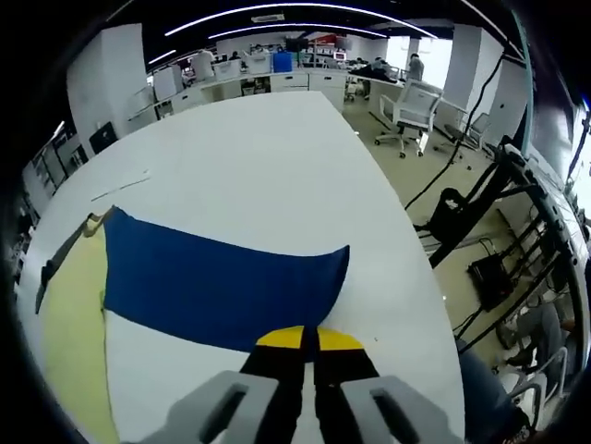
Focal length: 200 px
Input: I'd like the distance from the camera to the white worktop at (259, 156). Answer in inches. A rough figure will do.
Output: 12 inches.
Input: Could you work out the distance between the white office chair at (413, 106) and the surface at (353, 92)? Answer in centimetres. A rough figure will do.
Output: 261 centimetres.
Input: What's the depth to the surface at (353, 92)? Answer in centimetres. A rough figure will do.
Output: 331 centimetres.
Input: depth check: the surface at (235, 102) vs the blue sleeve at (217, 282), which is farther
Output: The surface at (235, 102).
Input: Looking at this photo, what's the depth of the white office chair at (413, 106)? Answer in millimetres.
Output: 1438 millimetres.
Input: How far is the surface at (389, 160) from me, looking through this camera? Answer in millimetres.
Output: 1714 millimetres.
